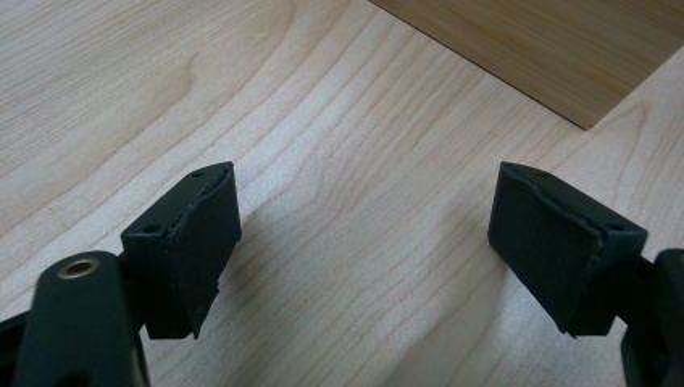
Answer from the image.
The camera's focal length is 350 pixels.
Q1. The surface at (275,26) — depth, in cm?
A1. Roughly 13.7 centimetres.

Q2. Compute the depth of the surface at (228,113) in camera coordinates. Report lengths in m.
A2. Roughly 0.119 metres.

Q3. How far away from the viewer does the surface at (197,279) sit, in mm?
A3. Roughly 66 millimetres.

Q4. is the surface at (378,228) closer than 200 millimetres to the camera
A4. Yes.

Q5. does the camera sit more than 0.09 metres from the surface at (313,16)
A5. Yes.

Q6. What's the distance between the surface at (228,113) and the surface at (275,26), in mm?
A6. Roughly 44 millimetres.

